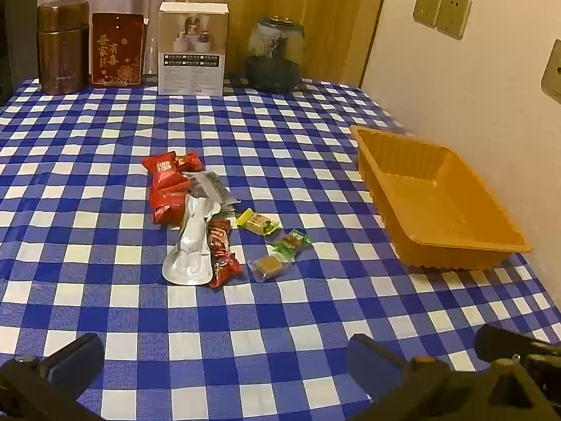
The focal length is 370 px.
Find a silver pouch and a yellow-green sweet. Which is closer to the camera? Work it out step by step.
Silver pouch: at (190, 250), depth ≈ 37.5 cm
Yellow-green sweet: at (260, 221), depth ≈ 43.3 cm
Depths: 37.5 < 43.3
Answer: silver pouch
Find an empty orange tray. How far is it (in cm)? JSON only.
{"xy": [435, 200], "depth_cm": 54.1}
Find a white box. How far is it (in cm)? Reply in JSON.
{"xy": [191, 49], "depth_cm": 65.8}
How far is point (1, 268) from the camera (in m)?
0.34
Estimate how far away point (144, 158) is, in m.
0.49
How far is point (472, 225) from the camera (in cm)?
48.1
